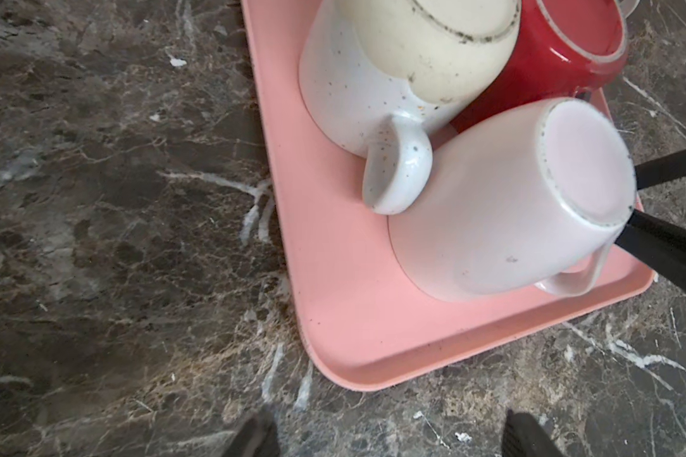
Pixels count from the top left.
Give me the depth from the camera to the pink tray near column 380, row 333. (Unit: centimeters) 21.9
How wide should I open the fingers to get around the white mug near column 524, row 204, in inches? 3.7
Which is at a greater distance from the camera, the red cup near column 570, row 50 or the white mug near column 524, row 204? red cup
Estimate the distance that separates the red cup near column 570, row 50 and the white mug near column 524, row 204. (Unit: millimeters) 95
